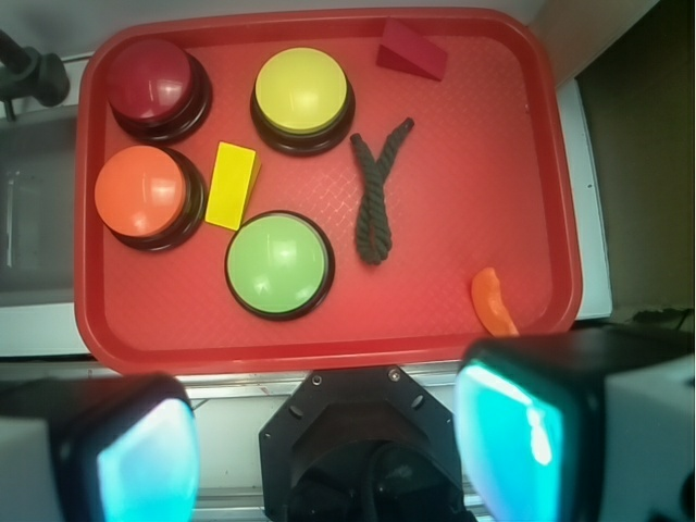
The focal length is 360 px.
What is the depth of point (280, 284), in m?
0.27
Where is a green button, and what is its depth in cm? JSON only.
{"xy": [277, 264], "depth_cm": 26.5}
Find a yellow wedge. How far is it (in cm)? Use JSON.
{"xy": [234, 185], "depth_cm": 28.7}
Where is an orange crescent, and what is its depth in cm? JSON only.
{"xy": [494, 301], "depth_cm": 28.8}
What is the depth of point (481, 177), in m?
0.31
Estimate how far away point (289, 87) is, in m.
0.28
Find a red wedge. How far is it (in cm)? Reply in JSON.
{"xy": [410, 50], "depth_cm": 30.5}
